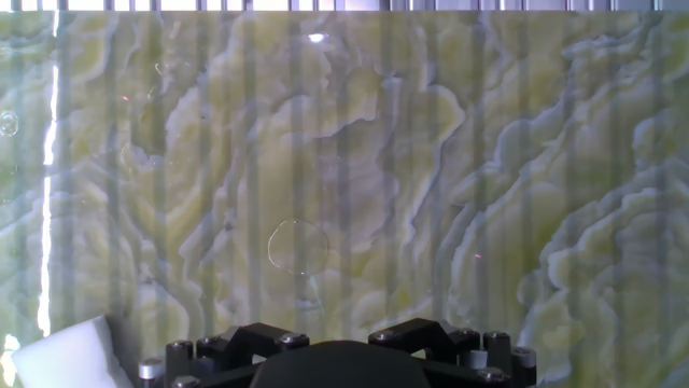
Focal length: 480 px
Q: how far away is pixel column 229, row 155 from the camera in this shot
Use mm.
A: 424 millimeters.
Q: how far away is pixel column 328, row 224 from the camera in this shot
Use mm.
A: 426 millimeters.
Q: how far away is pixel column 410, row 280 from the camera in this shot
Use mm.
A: 427 millimeters.
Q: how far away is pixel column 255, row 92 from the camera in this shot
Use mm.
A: 425 millimeters.
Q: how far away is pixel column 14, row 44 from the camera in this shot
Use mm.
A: 420 millimeters.
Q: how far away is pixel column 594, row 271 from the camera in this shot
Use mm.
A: 431 millimeters.
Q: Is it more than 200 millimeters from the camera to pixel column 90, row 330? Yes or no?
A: Yes.
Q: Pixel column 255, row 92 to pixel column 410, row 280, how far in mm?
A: 214 millimeters.
